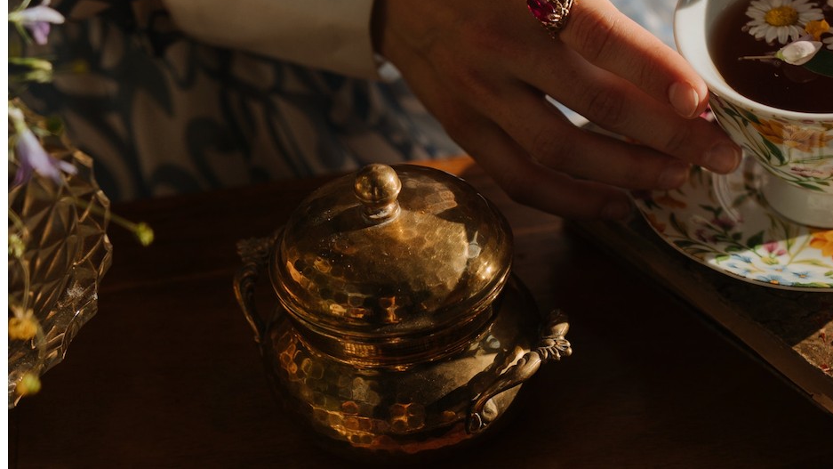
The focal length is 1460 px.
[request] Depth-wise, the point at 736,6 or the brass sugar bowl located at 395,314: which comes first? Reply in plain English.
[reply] Pretty sure it's the brass sugar bowl located at 395,314.
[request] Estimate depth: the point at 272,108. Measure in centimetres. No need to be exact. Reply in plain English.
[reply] Roughly 61 cm from the viewpoint.
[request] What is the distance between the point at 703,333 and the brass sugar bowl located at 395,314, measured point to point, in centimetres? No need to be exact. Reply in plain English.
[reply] Just about 12 cm.
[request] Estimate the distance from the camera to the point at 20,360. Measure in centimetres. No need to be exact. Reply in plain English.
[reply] The point at 20,360 sits about 41 cm away.
